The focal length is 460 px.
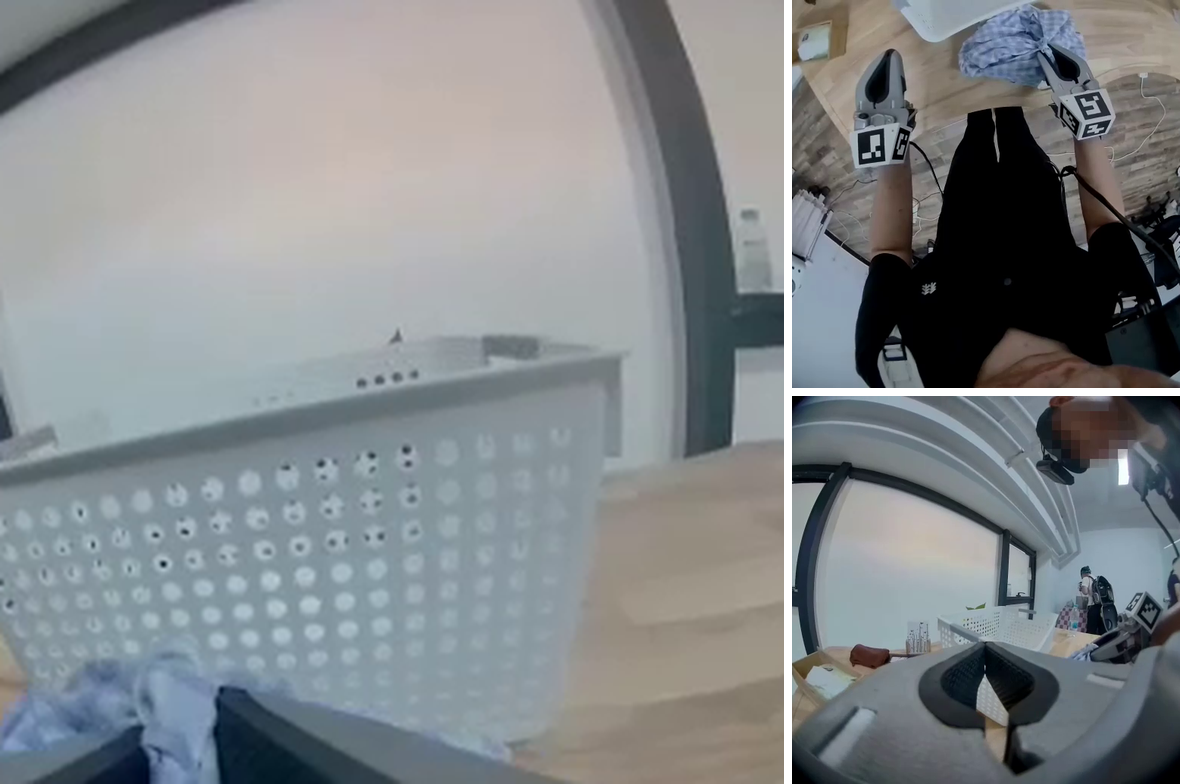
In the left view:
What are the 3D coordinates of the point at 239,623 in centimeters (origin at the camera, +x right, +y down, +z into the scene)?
(-6.4, 10.5, 18.4)

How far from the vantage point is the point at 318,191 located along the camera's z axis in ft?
3.093

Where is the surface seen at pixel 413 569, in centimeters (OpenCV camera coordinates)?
(1.2, 7.3, 19.3)

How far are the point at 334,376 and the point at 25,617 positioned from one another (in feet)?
1.018

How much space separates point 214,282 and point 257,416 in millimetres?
883

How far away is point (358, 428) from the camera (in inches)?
6.86

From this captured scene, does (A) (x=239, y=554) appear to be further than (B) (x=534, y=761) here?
No

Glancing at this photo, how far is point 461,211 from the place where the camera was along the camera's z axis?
3.196ft

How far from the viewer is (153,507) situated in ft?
0.540

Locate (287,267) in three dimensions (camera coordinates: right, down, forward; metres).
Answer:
(-0.201, -0.264, 0.960)

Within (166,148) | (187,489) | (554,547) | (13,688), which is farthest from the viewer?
(166,148)

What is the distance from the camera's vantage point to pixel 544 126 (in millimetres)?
962

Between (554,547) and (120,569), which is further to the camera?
(554,547)

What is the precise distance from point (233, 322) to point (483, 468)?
878 mm

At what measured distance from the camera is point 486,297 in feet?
3.291

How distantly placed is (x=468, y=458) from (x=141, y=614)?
16.1 cm

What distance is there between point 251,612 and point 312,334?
83.6cm

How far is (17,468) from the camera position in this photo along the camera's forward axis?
0.147m

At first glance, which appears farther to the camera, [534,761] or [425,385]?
[534,761]

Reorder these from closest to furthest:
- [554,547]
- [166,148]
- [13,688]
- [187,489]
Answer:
[187,489], [554,547], [13,688], [166,148]

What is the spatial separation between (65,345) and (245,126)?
2.133 ft

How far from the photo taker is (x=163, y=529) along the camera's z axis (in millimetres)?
168

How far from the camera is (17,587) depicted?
0.157 metres
